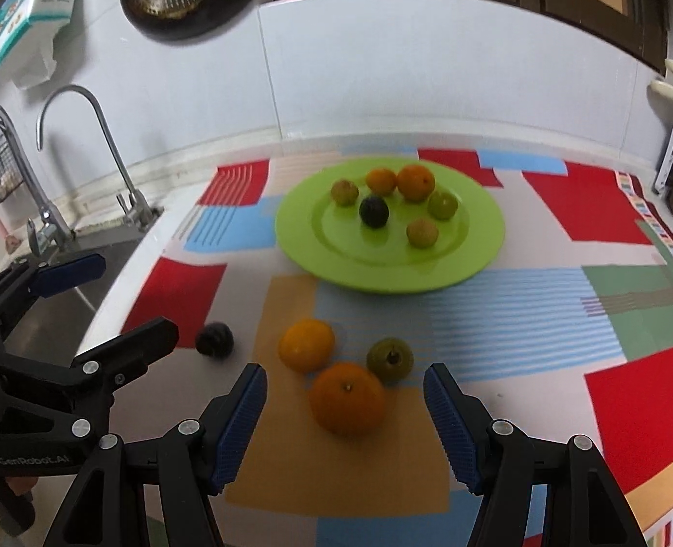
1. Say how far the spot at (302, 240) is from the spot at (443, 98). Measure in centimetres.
27.9 centimetres
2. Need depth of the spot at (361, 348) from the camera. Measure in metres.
0.193 metres
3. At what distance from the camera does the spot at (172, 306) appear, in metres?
0.237 metres
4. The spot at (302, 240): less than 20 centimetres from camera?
No
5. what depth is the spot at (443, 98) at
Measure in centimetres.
33.3 centimetres
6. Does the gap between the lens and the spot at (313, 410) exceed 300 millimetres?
No
